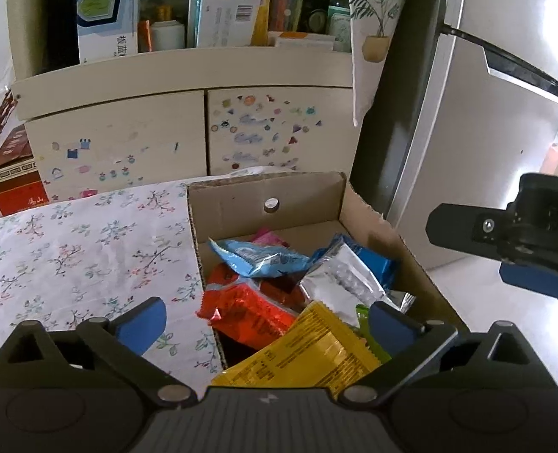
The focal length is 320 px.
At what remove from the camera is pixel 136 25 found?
0.32 meters

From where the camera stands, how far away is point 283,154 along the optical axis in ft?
1.66

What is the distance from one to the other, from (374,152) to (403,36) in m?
0.25

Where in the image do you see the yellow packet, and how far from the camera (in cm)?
(304, 358), 17.2 cm

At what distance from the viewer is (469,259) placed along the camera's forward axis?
80.8cm

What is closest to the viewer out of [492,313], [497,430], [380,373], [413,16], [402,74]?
[497,430]

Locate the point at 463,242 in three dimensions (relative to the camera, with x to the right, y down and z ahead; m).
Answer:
(0.070, 0.006, 0.105)

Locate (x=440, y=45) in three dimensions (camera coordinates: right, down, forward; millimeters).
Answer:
(257, -285, 388)

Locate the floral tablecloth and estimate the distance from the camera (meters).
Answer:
[67, 243], 0.345 meters

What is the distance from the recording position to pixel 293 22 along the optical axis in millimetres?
438

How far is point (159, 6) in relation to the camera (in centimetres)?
33.4

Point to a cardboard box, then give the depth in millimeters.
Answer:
(266, 193), 356 millimeters

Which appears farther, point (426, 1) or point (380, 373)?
point (426, 1)

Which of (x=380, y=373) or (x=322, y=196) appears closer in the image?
(x=380, y=373)

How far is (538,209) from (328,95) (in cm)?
44.9

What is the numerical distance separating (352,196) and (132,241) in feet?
0.91

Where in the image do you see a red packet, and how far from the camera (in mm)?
(249, 311), 202 mm

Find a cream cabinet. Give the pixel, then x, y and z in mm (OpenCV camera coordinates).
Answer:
(194, 125), at (-119, -144, 422)

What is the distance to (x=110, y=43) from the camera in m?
0.32

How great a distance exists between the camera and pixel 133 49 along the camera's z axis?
33.7 cm

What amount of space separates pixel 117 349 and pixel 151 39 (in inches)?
16.05

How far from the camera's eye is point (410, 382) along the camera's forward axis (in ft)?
0.21

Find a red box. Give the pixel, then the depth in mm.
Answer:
(16, 188), 508 mm
